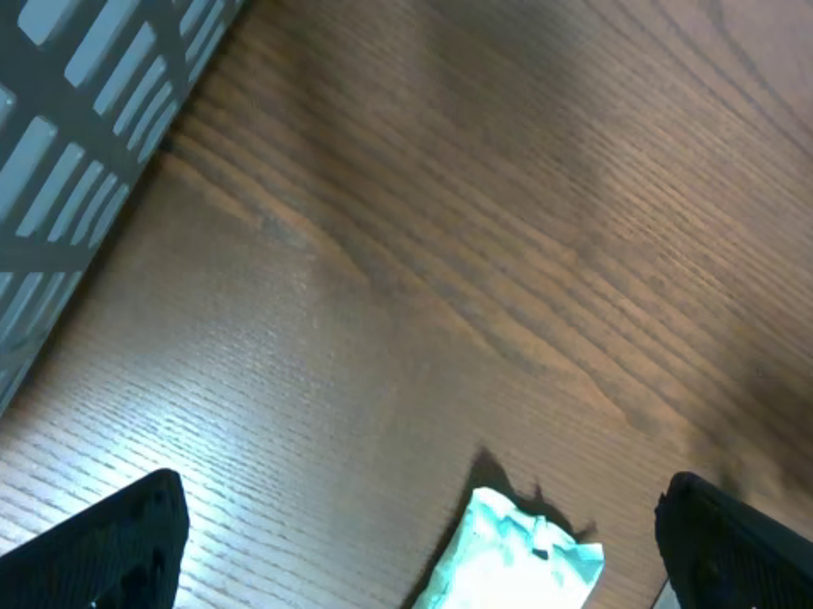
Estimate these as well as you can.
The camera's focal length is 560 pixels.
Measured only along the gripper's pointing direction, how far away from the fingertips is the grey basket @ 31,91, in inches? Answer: Looks like 1.7 inches.
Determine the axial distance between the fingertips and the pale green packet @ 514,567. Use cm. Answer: Close to 11.3 centimetres.
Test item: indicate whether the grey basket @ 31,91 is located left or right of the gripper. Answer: Should be left.
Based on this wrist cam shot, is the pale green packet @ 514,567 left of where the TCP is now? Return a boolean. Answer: false
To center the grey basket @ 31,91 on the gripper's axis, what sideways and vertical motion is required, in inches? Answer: Aligning the claw with the grey basket @ 31,91 in gripper coordinates takes 2.9 inches to the left and 2.5 inches up.
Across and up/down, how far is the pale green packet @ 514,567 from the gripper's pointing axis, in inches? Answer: Go 1.8 inches to the right and 6.2 inches down.
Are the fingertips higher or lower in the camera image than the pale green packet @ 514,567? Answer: In the camera image, the fingertips appear higher than the pale green packet @ 514,567.
